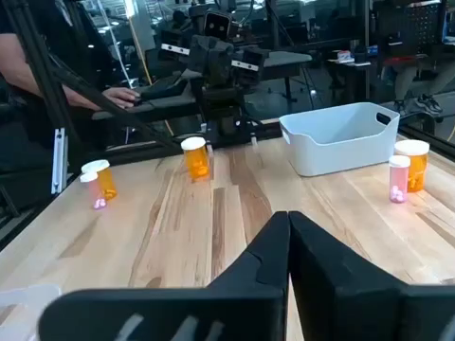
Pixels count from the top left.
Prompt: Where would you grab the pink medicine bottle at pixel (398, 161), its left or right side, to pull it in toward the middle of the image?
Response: Left

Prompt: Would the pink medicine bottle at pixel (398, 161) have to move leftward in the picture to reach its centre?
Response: Yes

